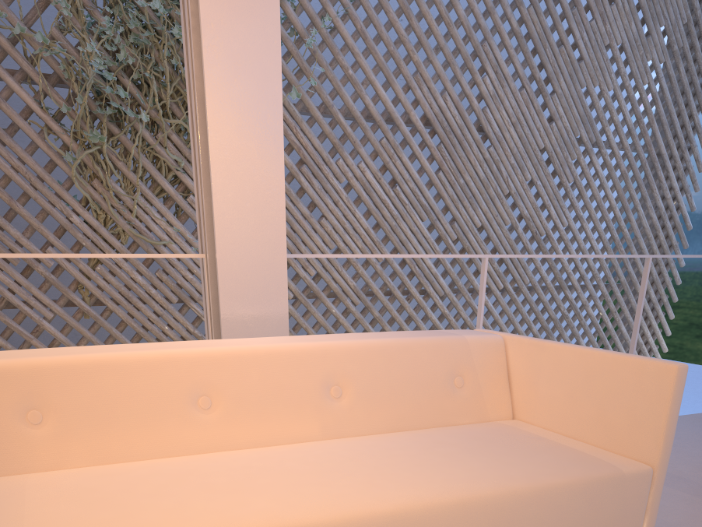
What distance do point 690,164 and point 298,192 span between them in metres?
2.73

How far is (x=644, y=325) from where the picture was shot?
456 centimetres

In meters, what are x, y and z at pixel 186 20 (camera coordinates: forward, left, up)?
(1.49, 0.31, 0.42)

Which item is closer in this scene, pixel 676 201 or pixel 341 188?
pixel 341 188

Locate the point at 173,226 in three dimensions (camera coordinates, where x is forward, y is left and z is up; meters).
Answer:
(2.94, 0.74, 0.14)

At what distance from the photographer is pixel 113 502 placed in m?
0.71

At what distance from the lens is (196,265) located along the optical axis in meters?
3.04

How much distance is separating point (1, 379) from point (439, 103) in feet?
9.84

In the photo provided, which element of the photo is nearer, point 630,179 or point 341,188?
point 341,188

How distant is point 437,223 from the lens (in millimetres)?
3635

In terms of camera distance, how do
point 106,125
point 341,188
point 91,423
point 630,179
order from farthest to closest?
point 630,179
point 341,188
point 106,125
point 91,423

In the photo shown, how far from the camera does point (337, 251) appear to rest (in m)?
3.41

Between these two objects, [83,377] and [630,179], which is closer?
[83,377]

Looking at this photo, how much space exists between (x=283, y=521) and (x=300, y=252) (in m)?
2.58

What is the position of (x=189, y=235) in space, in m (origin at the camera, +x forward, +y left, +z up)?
(2.97, 0.68, 0.11)

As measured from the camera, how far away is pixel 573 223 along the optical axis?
4142 mm

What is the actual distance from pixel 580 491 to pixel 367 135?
8.90ft

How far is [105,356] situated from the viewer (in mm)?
958

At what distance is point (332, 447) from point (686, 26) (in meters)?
4.38

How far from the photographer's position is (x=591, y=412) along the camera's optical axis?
40.7 inches

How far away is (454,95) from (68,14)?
5.78 ft

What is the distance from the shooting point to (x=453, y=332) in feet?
4.19

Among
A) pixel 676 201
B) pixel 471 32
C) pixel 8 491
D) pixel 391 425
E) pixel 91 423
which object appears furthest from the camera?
pixel 676 201
